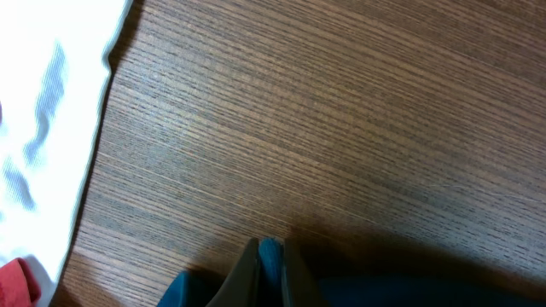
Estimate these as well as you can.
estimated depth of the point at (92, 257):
13.9 cm
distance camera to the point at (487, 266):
13.8 cm
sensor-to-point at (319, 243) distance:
13.8 cm
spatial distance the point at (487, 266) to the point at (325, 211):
8.7 cm
